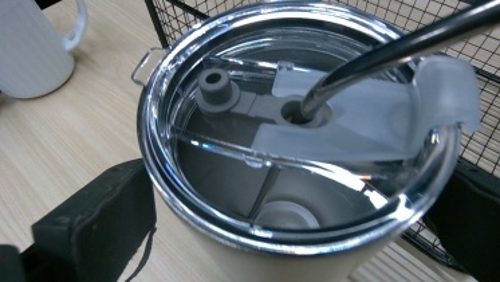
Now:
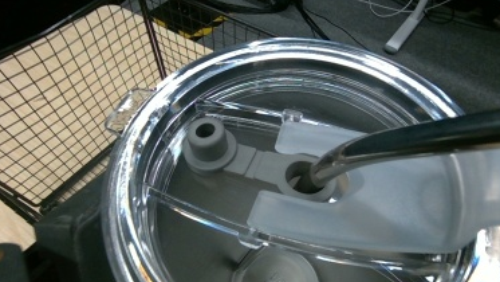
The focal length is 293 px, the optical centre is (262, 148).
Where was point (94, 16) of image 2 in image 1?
out of view
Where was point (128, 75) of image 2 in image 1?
out of view
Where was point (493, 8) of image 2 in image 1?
out of view
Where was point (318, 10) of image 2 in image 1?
out of view
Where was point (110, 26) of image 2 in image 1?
out of view
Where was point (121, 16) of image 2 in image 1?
out of view
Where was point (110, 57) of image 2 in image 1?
out of view
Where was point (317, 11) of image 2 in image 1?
out of view
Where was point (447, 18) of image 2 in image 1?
out of view
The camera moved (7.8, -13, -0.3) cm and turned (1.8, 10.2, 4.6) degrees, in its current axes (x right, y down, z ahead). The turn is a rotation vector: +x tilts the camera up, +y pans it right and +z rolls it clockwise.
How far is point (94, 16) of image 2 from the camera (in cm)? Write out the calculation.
Same point in image 1: out of view, so can't triangulate
Depth ~ 50.3 cm
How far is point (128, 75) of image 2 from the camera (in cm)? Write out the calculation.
Same point in image 1: out of view, so can't triangulate
Depth ~ 42.6 cm
